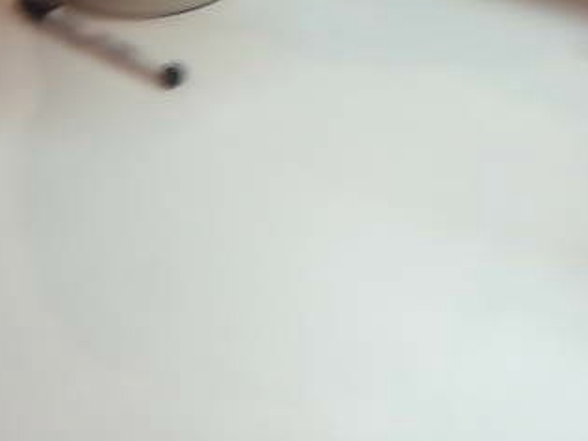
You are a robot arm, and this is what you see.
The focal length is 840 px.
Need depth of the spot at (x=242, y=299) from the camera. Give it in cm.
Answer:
approx. 45 centimetres
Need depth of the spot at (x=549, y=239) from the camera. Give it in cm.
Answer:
approx. 48 centimetres
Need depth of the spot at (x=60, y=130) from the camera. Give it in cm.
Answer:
approx. 55 centimetres
